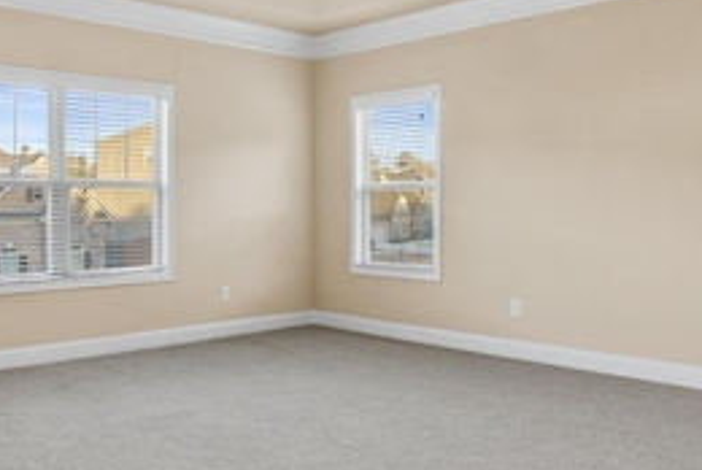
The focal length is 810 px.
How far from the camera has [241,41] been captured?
23.1 feet

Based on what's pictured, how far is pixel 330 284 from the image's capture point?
25.0 ft

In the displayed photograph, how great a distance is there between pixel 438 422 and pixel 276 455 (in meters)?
1.03

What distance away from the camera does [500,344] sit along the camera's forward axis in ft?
20.7

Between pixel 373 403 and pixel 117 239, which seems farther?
pixel 117 239

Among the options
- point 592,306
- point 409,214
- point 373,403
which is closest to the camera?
point 373,403

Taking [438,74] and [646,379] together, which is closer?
[646,379]

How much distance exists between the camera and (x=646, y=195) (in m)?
5.60

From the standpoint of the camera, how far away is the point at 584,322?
19.3 feet

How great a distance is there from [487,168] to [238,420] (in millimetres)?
3072

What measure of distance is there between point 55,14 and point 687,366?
4.93 m

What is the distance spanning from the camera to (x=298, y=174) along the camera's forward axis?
7599 millimetres

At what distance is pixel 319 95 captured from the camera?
7683mm

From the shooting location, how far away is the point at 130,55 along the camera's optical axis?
20.5ft

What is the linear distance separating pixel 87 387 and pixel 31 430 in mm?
974

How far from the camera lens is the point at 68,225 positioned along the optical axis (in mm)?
5929

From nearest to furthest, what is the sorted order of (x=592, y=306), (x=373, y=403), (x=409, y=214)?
(x=373, y=403) < (x=592, y=306) < (x=409, y=214)

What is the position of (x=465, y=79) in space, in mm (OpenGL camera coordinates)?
(873, 1214, -6563)

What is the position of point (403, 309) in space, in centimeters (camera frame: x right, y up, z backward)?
(42, -64, -699)

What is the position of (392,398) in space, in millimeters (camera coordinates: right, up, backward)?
(234, -981, -4900)

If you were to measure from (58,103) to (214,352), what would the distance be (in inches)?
87.0

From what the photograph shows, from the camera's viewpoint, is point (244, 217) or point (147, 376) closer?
point (147, 376)

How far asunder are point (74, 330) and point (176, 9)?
266 cm
